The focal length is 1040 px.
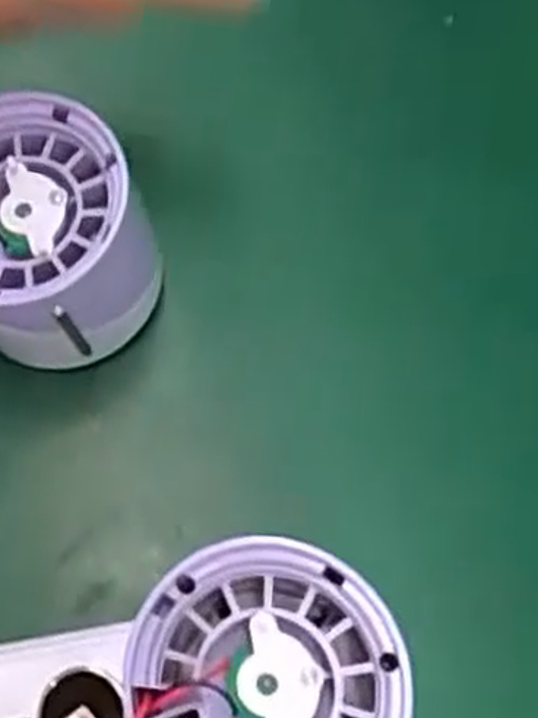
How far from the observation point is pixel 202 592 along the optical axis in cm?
25.3

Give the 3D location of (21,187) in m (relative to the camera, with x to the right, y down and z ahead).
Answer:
(-0.070, -0.048, 0.285)

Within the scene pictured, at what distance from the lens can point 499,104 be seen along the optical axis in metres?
0.372

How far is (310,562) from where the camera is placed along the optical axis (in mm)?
248

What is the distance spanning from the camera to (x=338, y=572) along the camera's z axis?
24.7 cm

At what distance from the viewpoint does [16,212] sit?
11.16 inches

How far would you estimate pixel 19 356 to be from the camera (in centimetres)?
31.2

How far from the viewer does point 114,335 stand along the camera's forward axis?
0.998 ft

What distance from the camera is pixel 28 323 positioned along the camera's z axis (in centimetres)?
27.7

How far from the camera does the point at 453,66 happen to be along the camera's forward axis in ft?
1.252

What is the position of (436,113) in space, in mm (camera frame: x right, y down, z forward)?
(60, -90, 386)

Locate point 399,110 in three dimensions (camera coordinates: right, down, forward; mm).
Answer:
(48, -93, 392)

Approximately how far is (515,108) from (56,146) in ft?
0.555

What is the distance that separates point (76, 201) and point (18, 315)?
38 mm

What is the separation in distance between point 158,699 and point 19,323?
0.102 m

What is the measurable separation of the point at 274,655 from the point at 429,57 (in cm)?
23.2
